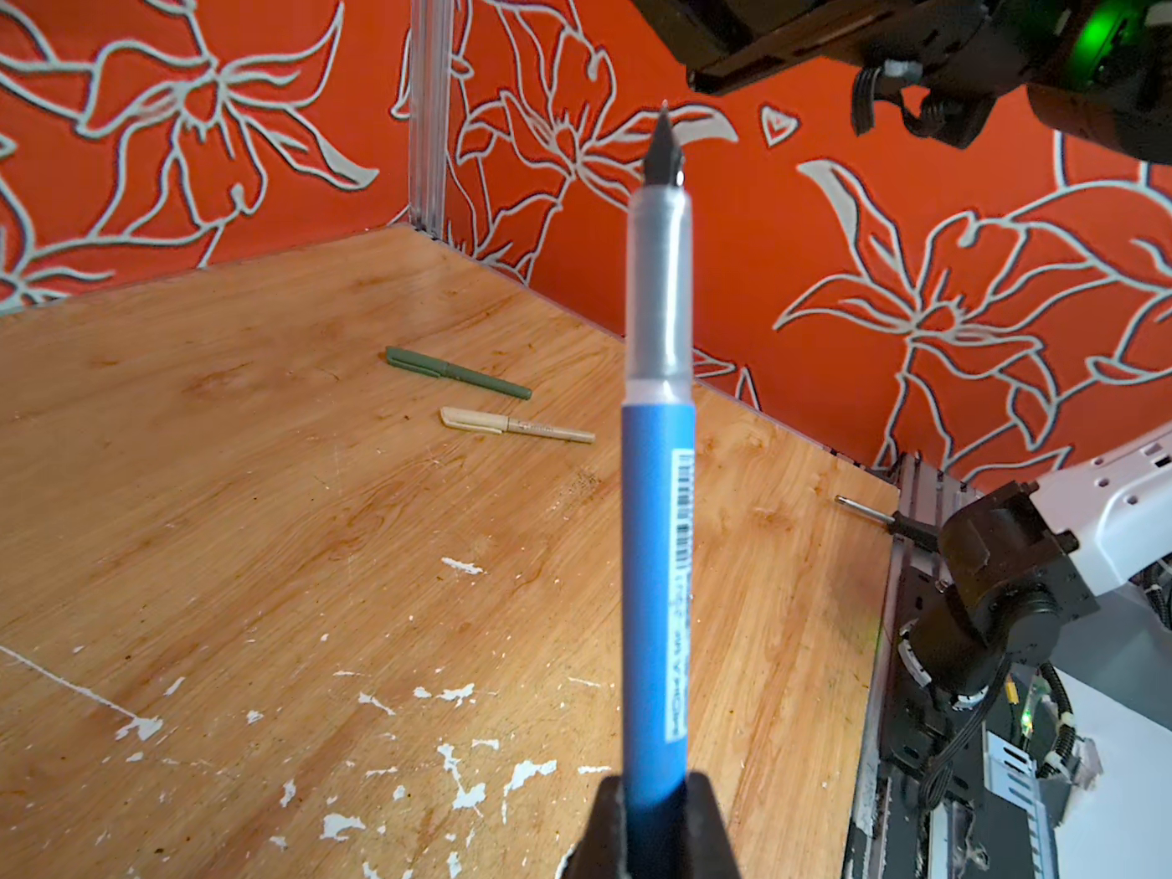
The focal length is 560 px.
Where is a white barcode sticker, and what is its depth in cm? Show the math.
Position in the image: (682, 461)
Endpoints: (676, 741), (683, 449)
Size in the image = √((683 - 676)² + (741 - 449)²) = 292 px
Actual size ≈ 4.2 cm
Depth = focal length · actual size / size in the image = 560 · 4.2 / 292 = 8.1 cm
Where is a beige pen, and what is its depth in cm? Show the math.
Position in the image: (460, 419)
Endpoints: (440, 416), (593, 438)
Size in the image = √((593 - 440)² + (438 - 416)²) = 155 px
Actual size ≈ 13.7 cm
Depth = focal length · actual size / size in the image = 560 · 13.7 / 155 = 49.5 cm
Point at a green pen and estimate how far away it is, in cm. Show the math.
Position in the image: (398, 357)
Endpoints: (386, 354), (531, 394)
Size in the image = √((531 - 386)² + (394 - 354)²) = 150 px
Actual size ≈ 13.9 cm
Depth = focal length · actual size / size in the image = 560 · 13.9 / 150 = 51.9 cm
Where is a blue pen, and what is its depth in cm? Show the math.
Position in the image: (660, 412)
Endpoints: (623, 520), (691, 520)
Size in the image = 691 - 623 = 68 px
Actual size ≈ 1.0 cm
Depth = focal length · actual size / size in the image = 560 · 1.0 / 68 = 8.2 cm
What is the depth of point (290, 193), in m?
0.636
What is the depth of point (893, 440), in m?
0.704
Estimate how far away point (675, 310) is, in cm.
7.9
